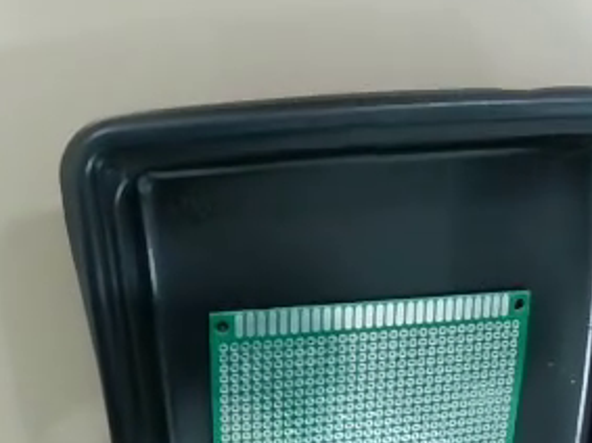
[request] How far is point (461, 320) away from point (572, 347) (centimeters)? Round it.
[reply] Estimated: 4 centimeters.
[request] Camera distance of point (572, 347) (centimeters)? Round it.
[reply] The camera is 19 centimeters from point (572, 347).
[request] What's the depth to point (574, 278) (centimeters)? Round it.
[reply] Somewhere near 19 centimeters.
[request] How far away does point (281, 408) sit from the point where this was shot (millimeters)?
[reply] 174 millimeters or so.
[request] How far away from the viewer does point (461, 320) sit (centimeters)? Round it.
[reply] It's about 18 centimeters away.
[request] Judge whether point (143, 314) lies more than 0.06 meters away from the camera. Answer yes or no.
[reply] yes
